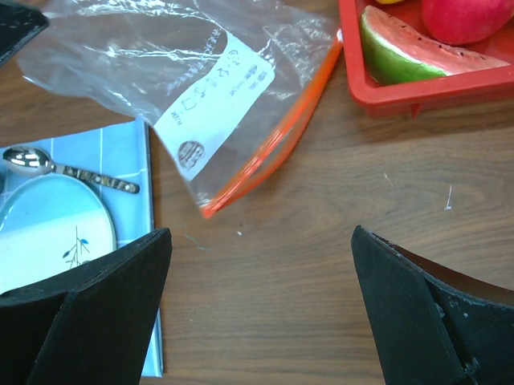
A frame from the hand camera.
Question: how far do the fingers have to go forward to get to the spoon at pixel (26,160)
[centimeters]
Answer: Looks like 21.9 centimetres.

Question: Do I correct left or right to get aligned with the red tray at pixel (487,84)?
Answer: Hmm, right.

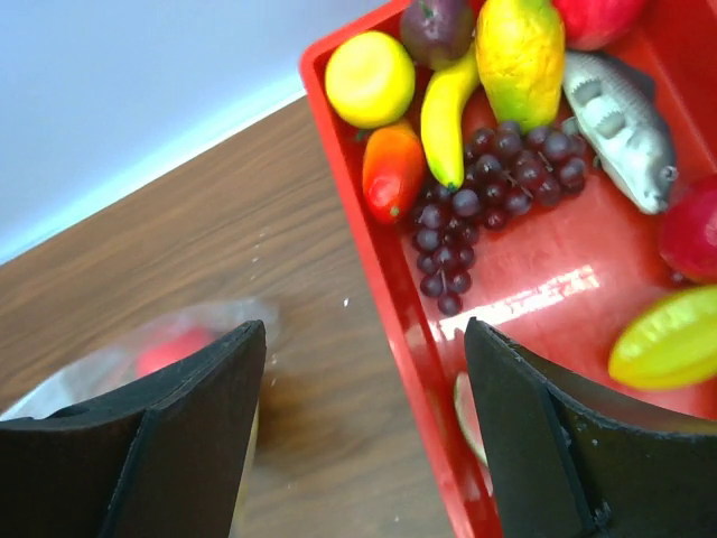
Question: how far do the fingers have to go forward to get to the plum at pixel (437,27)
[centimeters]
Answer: Looks like 25.8 centimetres.

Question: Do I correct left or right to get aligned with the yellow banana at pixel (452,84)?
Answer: Hmm, right.

